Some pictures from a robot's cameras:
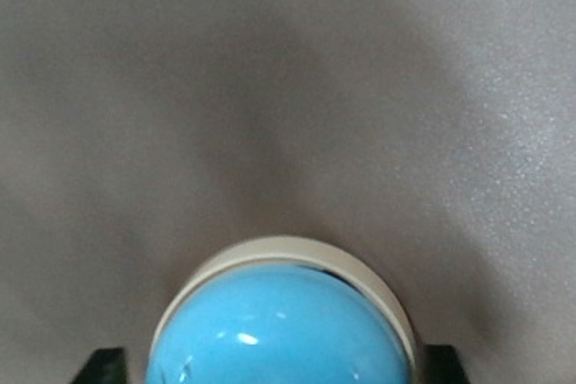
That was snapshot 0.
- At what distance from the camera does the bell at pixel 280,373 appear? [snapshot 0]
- I'd say 12.1 centimeters.
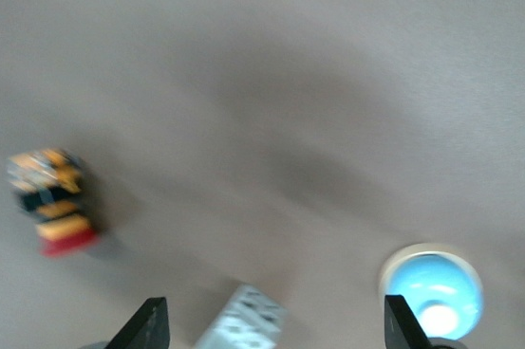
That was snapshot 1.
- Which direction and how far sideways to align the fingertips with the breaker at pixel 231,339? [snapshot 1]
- 3.5 centimeters left.
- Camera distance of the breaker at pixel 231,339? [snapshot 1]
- Estimated at 24.6 centimeters.
